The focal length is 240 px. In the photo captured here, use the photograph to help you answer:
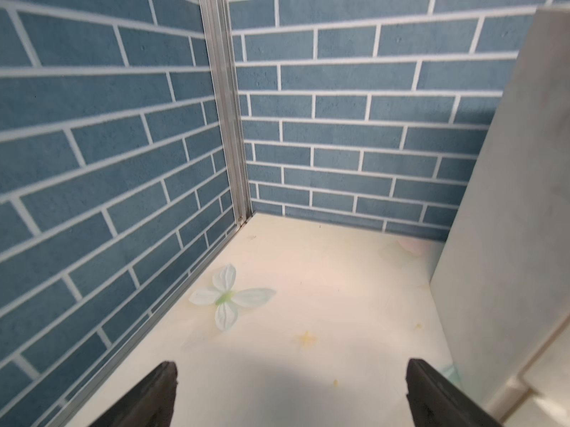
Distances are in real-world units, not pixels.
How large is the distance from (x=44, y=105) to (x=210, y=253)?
1.029 feet

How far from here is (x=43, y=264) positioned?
0.783ft

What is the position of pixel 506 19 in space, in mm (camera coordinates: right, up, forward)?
(272, 222, 301)

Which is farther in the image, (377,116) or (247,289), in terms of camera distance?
(377,116)

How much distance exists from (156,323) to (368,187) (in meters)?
0.40

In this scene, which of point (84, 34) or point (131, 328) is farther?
point (131, 328)

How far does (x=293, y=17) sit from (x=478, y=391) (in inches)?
19.22

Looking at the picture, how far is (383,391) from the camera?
8.65 inches

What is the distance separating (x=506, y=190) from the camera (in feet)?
0.66

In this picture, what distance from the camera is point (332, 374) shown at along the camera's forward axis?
23.7 cm

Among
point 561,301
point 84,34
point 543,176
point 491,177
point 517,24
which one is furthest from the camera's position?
point 517,24

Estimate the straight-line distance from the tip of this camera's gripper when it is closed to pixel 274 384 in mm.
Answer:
174

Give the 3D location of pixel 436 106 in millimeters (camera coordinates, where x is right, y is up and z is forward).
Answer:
(227, 149, 362)

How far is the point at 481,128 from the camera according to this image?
0.35m

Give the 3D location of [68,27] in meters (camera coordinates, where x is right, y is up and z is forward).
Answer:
(-0.202, 0.163, 0.241)

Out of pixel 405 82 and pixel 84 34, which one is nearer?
pixel 84 34

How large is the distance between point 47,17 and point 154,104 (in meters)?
0.12

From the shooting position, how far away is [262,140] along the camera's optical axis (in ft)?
1.62

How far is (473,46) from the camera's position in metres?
0.32

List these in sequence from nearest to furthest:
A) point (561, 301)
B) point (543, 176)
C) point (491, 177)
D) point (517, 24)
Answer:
point (561, 301), point (543, 176), point (491, 177), point (517, 24)

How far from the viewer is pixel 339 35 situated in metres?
0.37

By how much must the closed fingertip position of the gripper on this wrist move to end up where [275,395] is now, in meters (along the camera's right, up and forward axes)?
(-0.012, -0.109, 0.130)

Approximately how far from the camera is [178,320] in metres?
0.30

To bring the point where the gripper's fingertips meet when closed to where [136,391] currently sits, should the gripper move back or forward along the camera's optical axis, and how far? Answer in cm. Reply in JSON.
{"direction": "back", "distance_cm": 2.0}

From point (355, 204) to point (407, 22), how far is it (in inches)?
10.50

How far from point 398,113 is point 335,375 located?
0.36 m

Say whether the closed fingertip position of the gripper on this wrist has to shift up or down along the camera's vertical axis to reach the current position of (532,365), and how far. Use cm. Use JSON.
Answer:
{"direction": "down", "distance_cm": 3.5}
